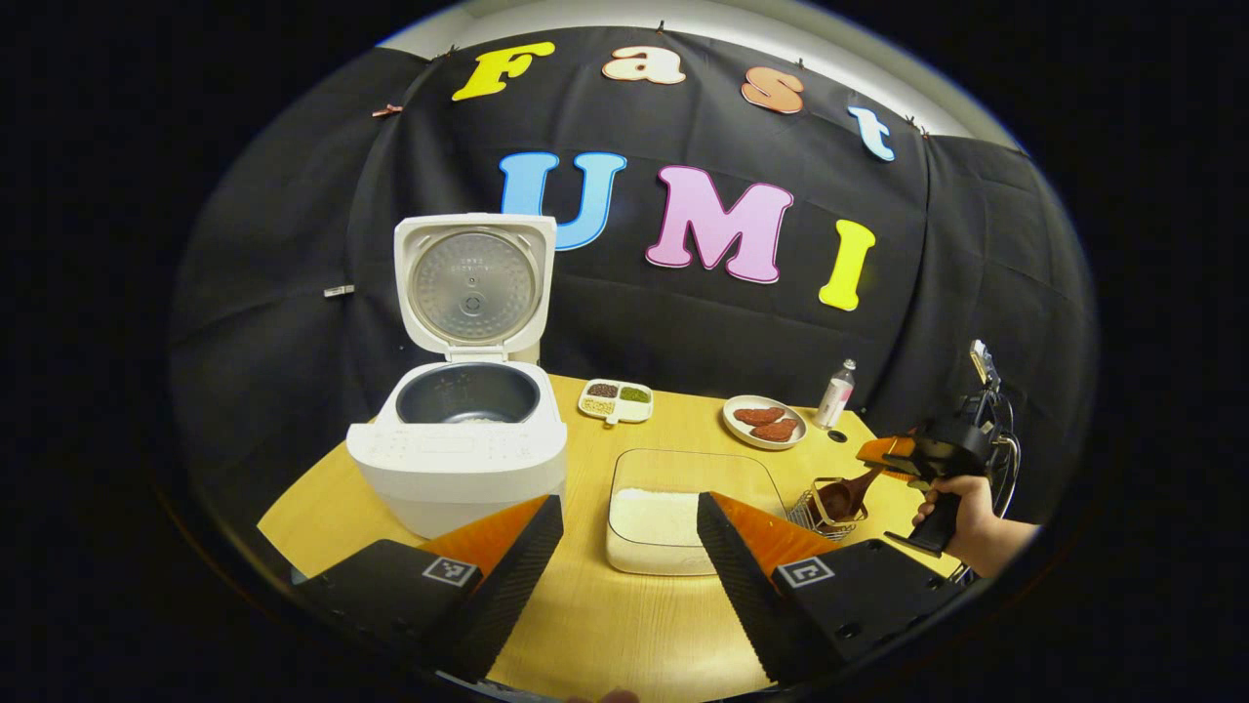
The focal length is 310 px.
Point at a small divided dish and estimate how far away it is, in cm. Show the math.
Position in the image: (614, 401)
Edges: (578, 399), (652, 406)
Apparent size = √((652 − 578)² + (406 − 399)²) = 74 px
True size ≈ 16.4 cm
Depth = focal length × true size ÷ apparent size = 310 × 16.4 ÷ 74 = 68.7 cm
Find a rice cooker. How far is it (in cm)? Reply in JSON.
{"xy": [459, 458], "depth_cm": 22.2}
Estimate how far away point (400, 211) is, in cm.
63.7
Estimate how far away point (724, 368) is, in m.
0.807
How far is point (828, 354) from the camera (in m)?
0.767
